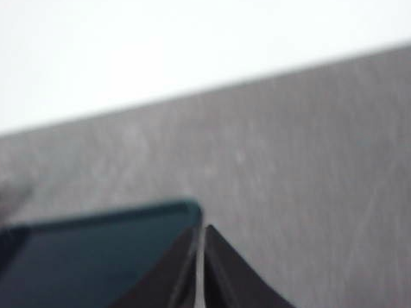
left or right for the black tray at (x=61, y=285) Left.
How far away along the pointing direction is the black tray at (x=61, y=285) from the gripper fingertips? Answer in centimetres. 19.3 cm.
